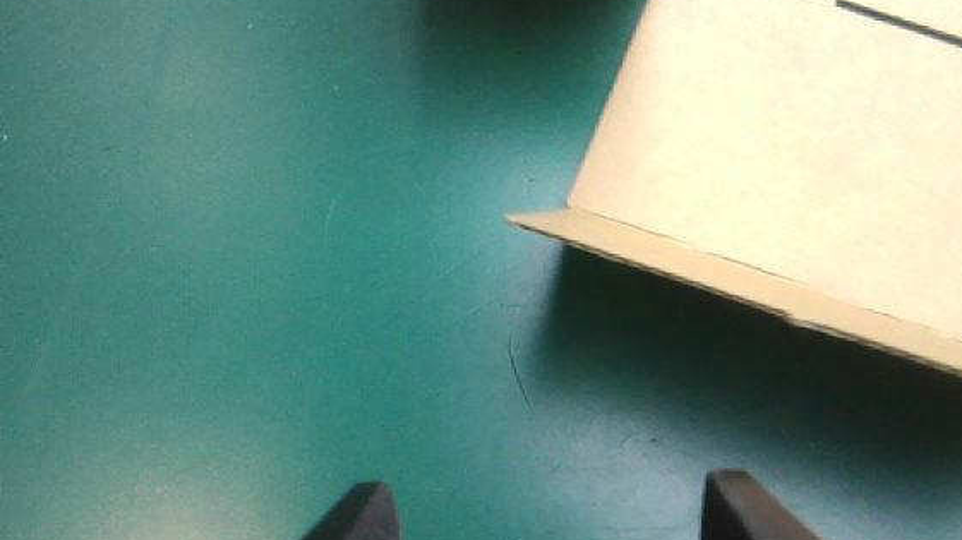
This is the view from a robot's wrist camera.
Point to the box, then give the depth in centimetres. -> (858, 170), 27 cm
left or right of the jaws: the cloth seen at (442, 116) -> This photo doesn't show any cloth.
